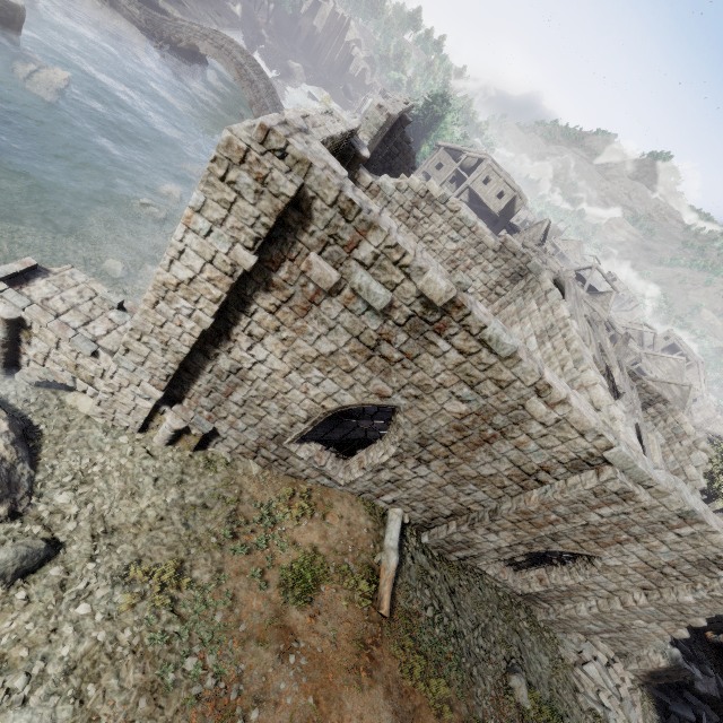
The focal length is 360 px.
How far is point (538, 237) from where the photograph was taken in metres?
45.8

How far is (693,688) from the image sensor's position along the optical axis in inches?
539

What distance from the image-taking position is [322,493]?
33.3 ft

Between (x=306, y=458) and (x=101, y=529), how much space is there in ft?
15.6

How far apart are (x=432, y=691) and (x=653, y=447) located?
1234cm

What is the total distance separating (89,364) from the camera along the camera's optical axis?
29.6 feet

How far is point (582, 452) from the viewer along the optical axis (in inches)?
308

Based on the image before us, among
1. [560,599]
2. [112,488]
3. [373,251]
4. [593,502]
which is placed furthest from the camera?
[560,599]

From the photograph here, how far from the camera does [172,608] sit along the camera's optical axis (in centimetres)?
732

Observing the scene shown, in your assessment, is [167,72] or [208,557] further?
[167,72]

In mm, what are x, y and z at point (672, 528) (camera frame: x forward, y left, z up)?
(8680, -7473, -4001)

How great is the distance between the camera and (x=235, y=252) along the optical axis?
6.34 meters

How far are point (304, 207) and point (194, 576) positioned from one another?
7.97 metres

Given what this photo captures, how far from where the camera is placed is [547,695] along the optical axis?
10.3 metres

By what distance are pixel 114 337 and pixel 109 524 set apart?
4628 mm

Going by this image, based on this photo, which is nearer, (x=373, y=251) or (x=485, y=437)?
(x=373, y=251)

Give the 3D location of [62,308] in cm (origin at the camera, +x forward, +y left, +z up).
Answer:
(914, 756, 133)

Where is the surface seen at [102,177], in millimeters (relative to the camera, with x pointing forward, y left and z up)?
(18984, 13615, 9641)

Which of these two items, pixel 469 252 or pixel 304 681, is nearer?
pixel 304 681

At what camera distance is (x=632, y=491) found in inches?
307

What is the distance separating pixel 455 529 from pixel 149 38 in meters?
45.8

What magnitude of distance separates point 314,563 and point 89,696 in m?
4.30

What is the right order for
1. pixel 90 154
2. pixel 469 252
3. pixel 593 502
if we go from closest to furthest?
pixel 593 502 → pixel 469 252 → pixel 90 154
